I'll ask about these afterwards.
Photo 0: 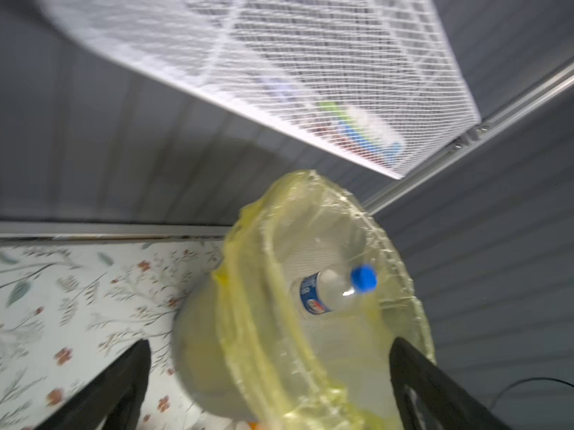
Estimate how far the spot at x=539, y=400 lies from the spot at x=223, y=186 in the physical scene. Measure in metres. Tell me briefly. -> approx 0.774 metres
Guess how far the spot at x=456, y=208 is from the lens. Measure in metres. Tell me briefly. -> Approximately 0.659 metres.
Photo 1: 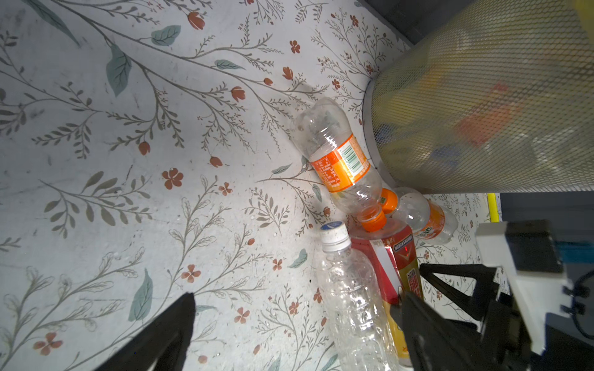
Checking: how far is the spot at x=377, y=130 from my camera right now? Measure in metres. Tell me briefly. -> It's roughly 0.305 metres from the lens.
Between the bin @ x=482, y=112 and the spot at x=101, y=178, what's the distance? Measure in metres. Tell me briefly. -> About 0.340 metres, straight-line.
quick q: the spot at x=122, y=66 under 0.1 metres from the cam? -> nope
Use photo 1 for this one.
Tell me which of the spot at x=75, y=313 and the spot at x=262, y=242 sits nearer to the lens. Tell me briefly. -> Closer: the spot at x=75, y=313
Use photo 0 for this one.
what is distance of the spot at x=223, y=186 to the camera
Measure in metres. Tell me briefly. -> It's roughly 0.453 metres from the lens.
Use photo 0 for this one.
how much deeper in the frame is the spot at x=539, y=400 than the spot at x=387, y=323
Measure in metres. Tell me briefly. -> The spot at x=539, y=400 is 0.193 metres farther back.
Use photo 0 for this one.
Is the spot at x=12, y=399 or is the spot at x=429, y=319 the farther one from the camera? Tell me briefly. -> I think the spot at x=429, y=319.
